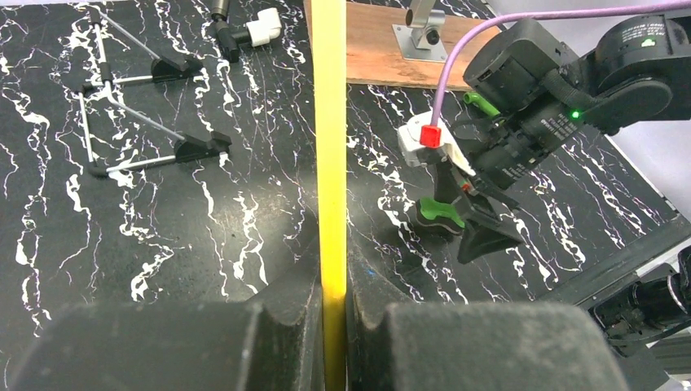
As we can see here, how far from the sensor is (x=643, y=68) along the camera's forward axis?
261mm

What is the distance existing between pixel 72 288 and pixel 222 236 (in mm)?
160

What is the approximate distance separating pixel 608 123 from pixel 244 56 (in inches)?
20.31

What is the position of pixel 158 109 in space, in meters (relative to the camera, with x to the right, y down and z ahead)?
(-0.257, -0.127, 0.498)

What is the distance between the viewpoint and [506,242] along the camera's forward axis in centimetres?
38.5

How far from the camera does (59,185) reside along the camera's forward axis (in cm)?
41.4

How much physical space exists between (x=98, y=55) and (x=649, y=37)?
0.656 metres

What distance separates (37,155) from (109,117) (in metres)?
0.094

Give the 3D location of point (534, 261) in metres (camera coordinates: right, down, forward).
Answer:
(0.287, 0.091, 0.515)

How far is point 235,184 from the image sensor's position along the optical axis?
46.8 centimetres

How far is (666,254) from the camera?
1.914 ft

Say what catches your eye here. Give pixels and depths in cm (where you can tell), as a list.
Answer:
- black-and-white connector (248, 32): 57.7 cm
- wire stand (156, 125)

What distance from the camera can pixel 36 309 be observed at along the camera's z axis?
350 millimetres

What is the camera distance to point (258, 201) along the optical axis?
18.23 inches

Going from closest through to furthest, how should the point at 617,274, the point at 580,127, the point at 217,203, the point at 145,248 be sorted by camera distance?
the point at 580,127
the point at 145,248
the point at 217,203
the point at 617,274

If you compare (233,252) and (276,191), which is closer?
(233,252)

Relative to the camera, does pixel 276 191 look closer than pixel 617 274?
Yes

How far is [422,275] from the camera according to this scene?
464 mm
